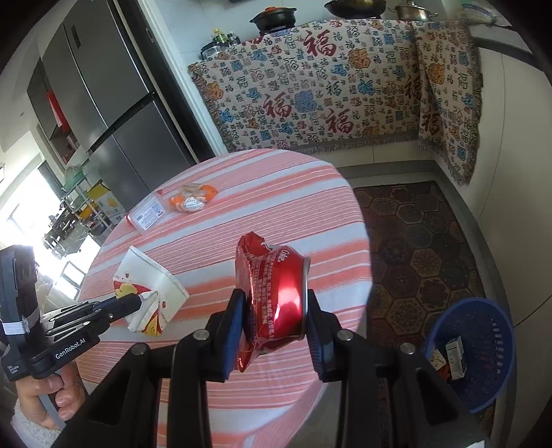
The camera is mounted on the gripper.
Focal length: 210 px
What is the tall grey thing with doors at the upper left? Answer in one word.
Refrigerator

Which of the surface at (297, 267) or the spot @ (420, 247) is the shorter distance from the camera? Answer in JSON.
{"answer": "surface at (297, 267)"}

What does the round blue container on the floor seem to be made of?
It seems to be made of plastic.

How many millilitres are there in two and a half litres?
There are 2,500 millilitres in two and a half litres.

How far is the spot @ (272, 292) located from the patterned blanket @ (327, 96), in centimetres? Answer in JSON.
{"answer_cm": 83.9}

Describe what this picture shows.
A gripper with black fingers is at a shiny red item above a striped table in a home, with a patterned cloth behind it and another gripper held by a hand on the left.

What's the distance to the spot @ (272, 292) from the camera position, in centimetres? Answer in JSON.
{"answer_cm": 9.4}

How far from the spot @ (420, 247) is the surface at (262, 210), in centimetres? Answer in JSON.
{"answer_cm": 63.5}

